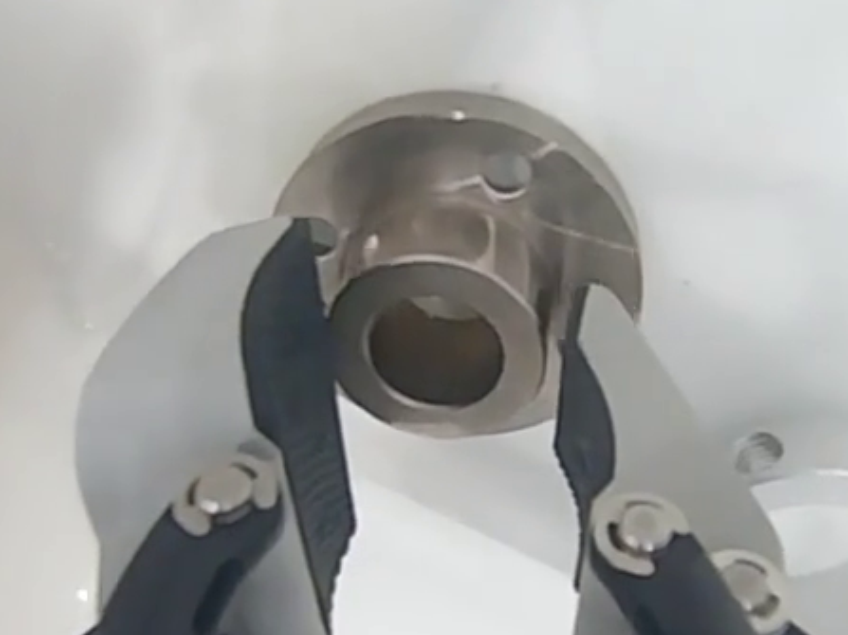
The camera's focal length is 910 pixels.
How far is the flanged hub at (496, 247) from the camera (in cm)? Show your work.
Real size: about 4.3 cm
Endpoints: (336, 310), (624, 197)
Apparent size = sqrt((624 - 336)^2 + (310 - 197)^2) = 309 px
Distance = focal length * real size / apparent size = 910 * 4.3 / 309 = 12.7 cm
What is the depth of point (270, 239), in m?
0.12
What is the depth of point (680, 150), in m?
0.13
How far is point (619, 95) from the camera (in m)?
0.12
